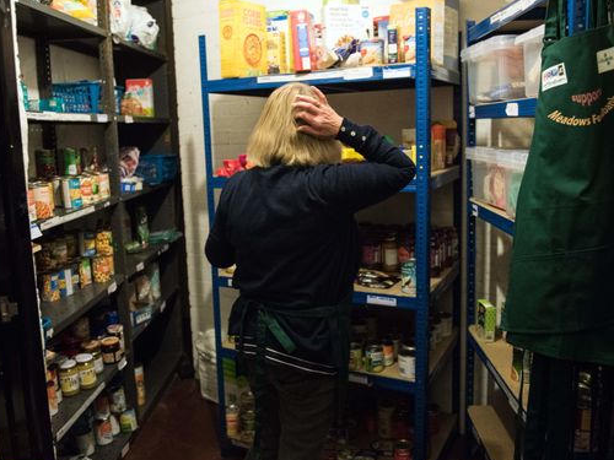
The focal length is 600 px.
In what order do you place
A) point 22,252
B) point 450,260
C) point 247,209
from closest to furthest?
point 22,252, point 247,209, point 450,260

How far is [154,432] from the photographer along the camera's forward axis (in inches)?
133

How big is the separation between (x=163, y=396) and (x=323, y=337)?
2047 millimetres

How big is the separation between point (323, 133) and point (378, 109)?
133 centimetres

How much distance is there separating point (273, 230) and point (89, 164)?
5.45ft

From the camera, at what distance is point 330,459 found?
2.95 metres

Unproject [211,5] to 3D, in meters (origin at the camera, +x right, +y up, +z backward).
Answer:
(-0.56, 1.32, -3.55)

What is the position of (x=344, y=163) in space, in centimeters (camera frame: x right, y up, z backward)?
(13, 22, -203)

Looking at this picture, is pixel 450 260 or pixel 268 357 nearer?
pixel 268 357

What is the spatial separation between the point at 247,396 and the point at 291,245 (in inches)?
57.1

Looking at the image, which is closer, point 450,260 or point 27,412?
point 27,412

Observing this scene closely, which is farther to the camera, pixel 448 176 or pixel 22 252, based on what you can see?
pixel 448 176

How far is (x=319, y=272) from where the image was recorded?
2.08 m

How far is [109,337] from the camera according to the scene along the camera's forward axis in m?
3.06

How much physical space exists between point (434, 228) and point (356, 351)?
782 millimetres

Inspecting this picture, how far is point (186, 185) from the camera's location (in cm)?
388

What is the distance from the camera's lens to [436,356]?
2967mm

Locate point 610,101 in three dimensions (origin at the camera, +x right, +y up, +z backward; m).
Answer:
(0.74, 0.32, -1.50)

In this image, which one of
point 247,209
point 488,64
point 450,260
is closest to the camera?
point 247,209

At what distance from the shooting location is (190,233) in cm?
393

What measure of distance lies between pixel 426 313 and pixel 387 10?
1.61 metres

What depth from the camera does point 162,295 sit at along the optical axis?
3877 millimetres

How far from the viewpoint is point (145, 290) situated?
3564 mm
